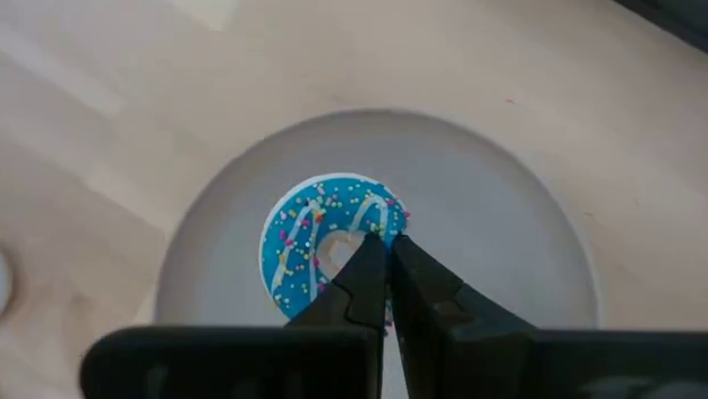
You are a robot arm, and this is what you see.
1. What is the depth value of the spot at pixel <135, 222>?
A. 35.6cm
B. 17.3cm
B
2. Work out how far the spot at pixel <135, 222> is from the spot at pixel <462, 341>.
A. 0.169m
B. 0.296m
A
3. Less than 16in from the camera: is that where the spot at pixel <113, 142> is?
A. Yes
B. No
A
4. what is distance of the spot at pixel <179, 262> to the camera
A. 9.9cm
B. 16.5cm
B
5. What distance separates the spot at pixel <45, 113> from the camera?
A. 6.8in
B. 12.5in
A
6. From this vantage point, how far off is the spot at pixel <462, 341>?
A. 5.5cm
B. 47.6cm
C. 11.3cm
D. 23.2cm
A
